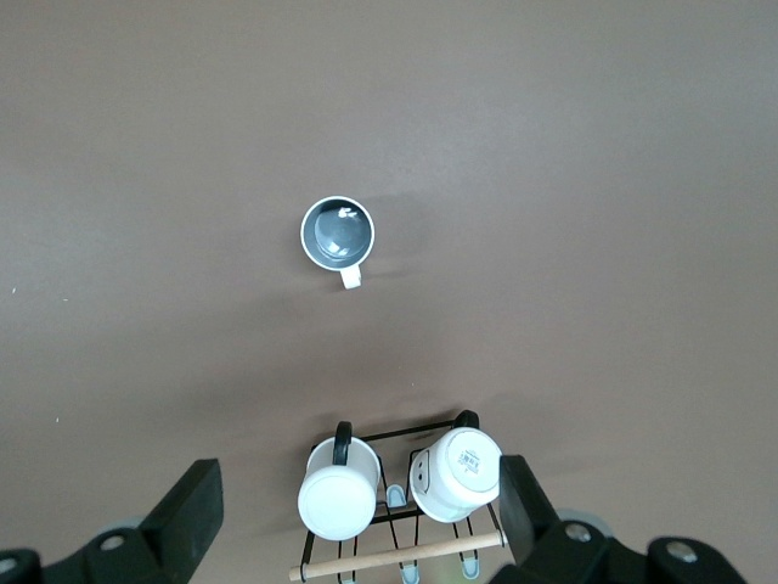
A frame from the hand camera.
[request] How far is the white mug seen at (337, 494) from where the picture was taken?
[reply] 50.4 cm
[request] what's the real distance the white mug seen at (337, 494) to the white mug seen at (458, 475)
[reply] 13.2 cm
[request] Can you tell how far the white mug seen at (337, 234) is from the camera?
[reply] 61.6 cm
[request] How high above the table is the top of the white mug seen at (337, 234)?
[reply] 4.7 cm
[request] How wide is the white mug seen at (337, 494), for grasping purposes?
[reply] 8.2 cm
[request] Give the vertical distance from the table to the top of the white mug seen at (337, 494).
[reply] 16.5 cm
